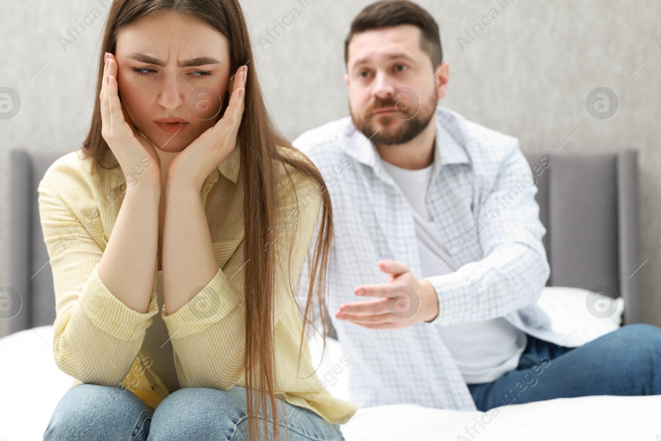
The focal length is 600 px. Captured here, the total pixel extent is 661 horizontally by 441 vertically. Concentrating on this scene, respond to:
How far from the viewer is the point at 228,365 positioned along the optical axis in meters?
0.86

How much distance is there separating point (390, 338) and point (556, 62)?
1.31 metres

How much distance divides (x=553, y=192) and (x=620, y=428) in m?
1.18

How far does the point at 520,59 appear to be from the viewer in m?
2.14

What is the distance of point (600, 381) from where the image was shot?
1220mm

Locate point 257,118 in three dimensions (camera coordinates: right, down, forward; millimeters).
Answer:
(-117, -163, 953)

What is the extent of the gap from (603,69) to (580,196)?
1.56ft

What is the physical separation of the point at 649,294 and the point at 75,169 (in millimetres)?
1970

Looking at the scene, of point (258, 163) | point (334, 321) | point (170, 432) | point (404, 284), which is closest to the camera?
point (170, 432)

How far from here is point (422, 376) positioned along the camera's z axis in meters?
1.32

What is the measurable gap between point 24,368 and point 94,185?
0.70 m

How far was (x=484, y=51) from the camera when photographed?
7.04 ft

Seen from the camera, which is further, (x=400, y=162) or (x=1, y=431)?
(x=400, y=162)

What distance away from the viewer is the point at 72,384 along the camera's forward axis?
3.05 feet

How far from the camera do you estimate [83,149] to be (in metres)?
0.99

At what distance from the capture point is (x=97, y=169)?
97 centimetres

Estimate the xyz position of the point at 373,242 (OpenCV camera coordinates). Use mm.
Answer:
(96, 49, 1373)

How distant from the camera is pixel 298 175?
985 millimetres

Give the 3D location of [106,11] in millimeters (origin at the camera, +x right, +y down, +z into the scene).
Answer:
(-830, -774, 2187)

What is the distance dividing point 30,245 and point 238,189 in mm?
1358

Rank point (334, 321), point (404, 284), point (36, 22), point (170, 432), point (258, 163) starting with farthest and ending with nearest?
1. point (36, 22)
2. point (334, 321)
3. point (404, 284)
4. point (258, 163)
5. point (170, 432)

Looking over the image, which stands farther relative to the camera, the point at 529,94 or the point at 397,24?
the point at 529,94

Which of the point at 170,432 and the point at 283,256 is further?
the point at 283,256
